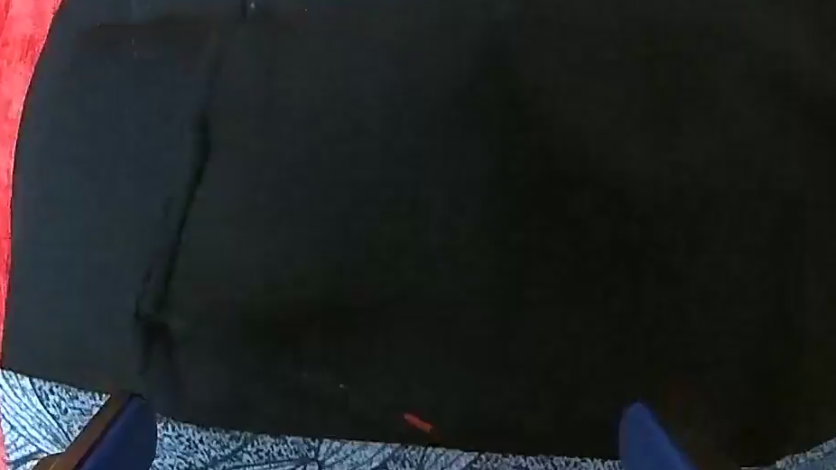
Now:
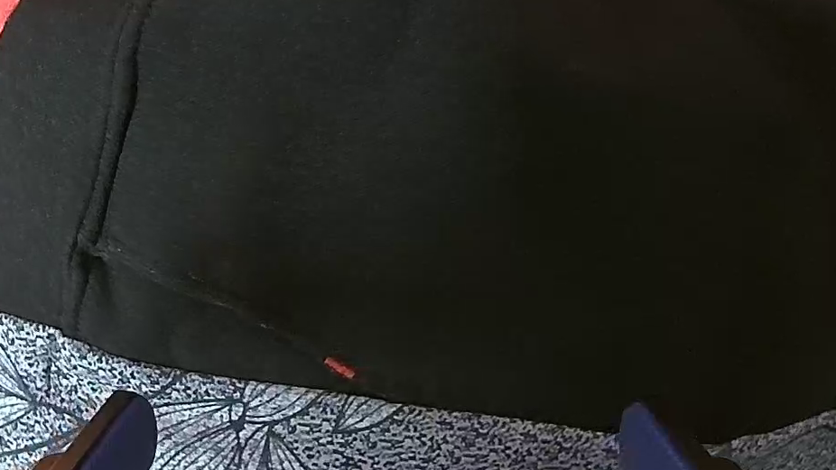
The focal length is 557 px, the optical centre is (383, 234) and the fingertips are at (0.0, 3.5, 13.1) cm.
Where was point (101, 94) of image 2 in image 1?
[158, 148]
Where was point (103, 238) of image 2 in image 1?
[168, 304]
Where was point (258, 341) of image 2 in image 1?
[333, 401]
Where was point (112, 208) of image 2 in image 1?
[178, 273]
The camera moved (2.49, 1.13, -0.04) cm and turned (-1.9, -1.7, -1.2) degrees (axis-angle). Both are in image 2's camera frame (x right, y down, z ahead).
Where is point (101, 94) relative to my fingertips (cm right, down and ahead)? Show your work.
In image 1: (158, 148)
Lens distortion: too large to triangulate
Depth by eye ≈ 14.1 cm
Right of the camera ≈ -8.0 cm
Down from the camera ≈ -4.0 cm
From the fingertips = (right, down, depth) - fingertips = (-8.0, -4.0, 14.1) - (0.0, 3.5, 13.1) = (-8.0, -7.5, 1.0) cm
Between the fingers? no
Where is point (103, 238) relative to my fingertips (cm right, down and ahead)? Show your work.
In image 1: (168, 304)
Lens distortion: too large to triangulate
Depth by eye ≈ 13.6 cm
Right of the camera ≈ -7.5 cm
Down from the camera ≈ 0.1 cm
From the fingertips = (right, down, depth) - fingertips = (-7.5, 0.1, 13.6) - (0.0, 3.5, 13.1) = (-7.5, -3.4, 0.5) cm
Between the fingers? no
